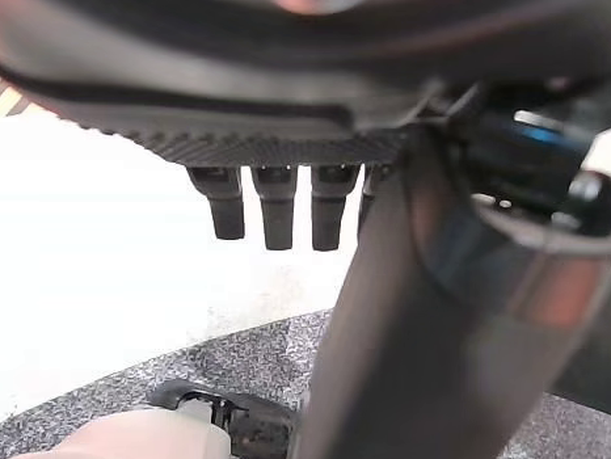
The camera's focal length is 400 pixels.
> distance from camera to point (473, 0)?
0.047 m
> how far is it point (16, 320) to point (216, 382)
0.258 m
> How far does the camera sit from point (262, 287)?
0.550 m
